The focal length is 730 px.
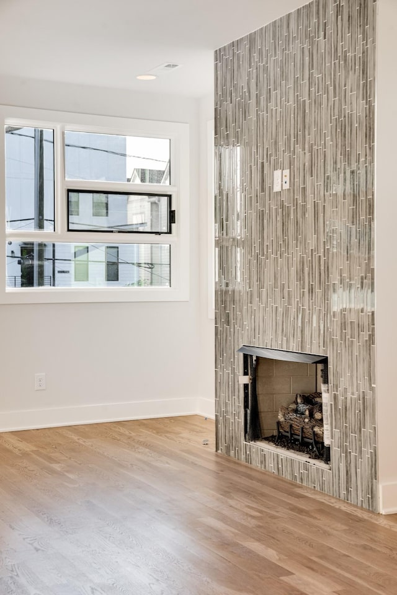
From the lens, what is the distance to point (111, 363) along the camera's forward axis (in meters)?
5.89

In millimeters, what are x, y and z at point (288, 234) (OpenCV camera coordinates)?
(507, -356, 4105)

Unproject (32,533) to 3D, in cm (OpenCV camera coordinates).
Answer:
(-75, 106, 326)

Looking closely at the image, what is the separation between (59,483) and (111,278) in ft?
7.29

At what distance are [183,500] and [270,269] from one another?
1410 millimetres

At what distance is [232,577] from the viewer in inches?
109

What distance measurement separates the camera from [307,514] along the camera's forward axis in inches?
138

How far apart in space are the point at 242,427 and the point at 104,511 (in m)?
1.24

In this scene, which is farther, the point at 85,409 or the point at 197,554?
the point at 85,409

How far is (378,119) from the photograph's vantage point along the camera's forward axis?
11.4ft

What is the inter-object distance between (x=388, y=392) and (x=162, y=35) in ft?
8.37

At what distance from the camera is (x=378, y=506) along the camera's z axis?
139 inches

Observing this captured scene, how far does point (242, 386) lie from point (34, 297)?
191cm

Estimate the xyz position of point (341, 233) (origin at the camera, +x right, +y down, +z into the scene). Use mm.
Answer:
(729, -324, 3697)

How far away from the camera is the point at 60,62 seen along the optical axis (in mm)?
5094

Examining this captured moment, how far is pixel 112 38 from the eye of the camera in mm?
4535

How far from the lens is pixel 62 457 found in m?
4.67

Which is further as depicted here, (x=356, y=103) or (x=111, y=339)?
(x=111, y=339)

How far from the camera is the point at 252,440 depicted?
4.52m

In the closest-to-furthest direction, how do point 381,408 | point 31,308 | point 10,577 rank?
point 10,577, point 381,408, point 31,308

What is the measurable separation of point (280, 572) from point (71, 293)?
337 centimetres

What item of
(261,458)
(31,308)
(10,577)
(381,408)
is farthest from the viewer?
(31,308)

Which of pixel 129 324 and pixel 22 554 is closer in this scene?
pixel 22 554
